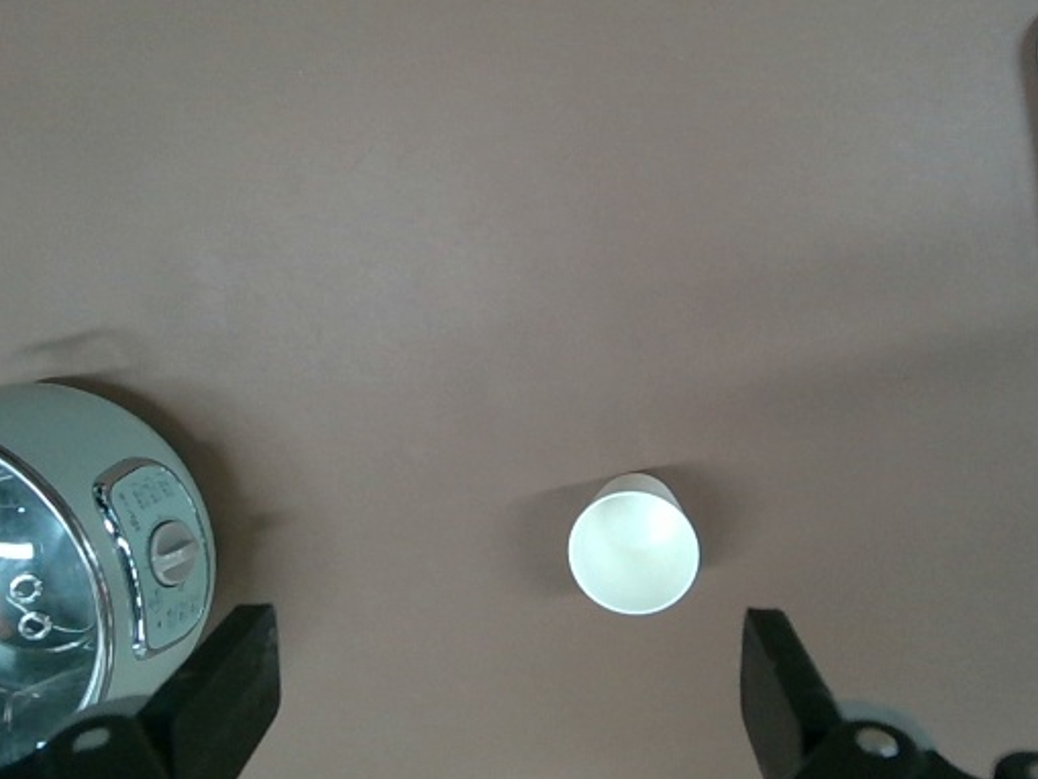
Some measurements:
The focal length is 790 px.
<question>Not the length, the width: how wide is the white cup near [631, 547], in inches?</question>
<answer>Roughly 3.0 inches.</answer>
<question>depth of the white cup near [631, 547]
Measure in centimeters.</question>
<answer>48.6 centimeters.</answer>
